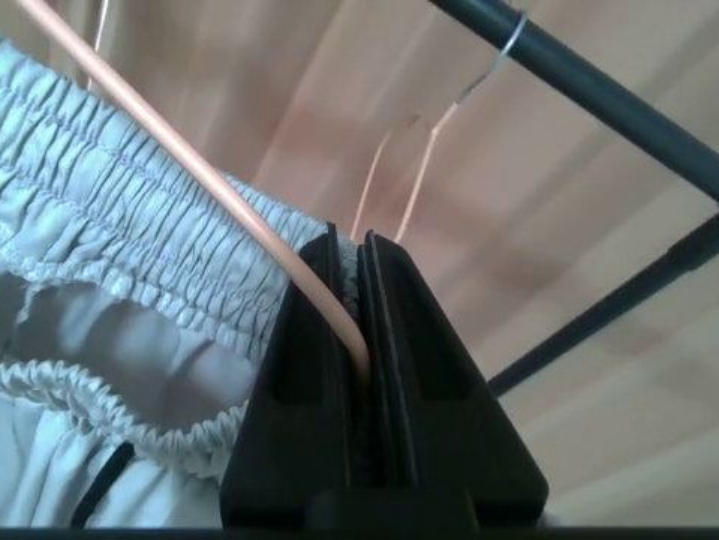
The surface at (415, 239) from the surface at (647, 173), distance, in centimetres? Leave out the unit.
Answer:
34.0
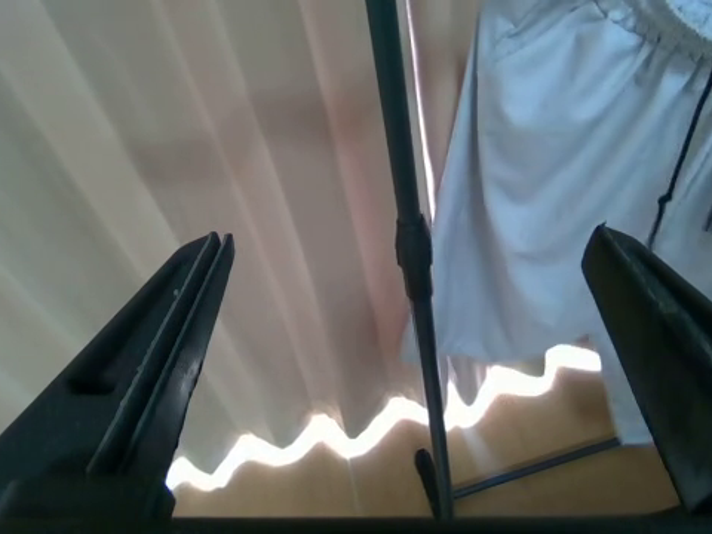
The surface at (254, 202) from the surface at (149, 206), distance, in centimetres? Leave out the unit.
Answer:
14.8
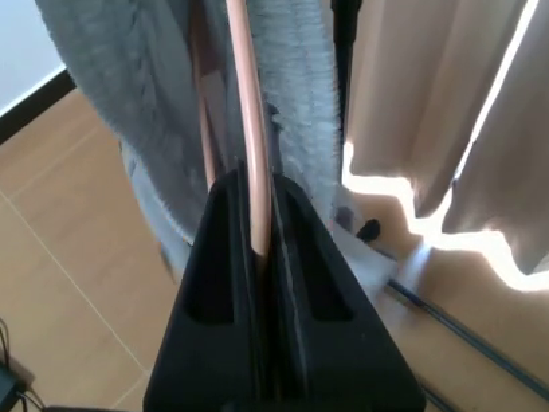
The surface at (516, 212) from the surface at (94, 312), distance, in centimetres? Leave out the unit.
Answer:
106.0
